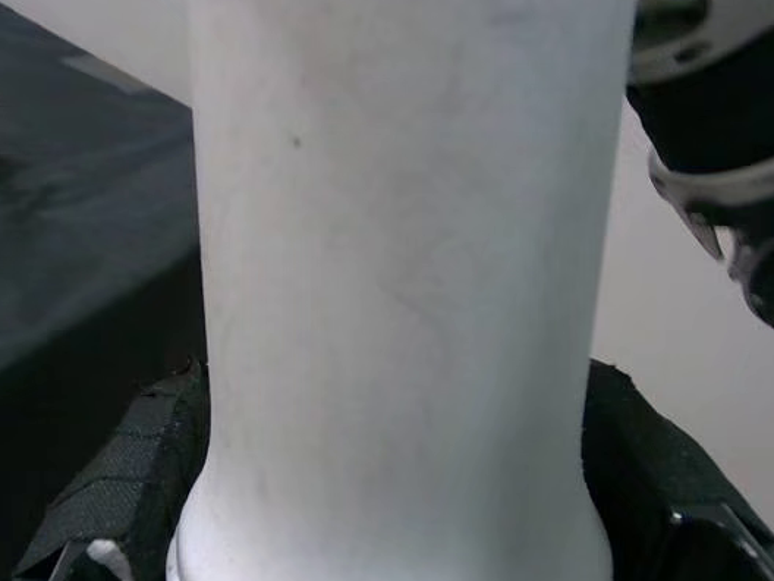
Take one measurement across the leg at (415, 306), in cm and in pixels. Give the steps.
Real size ≈ 4.0 cm
Endpoints: (205, 300), (594, 312)
Size in the image = √((594 − 205)² + (312 − 300)²) = 389 px
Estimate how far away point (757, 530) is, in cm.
5.9
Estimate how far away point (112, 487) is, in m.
0.07
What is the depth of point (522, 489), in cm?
5.8
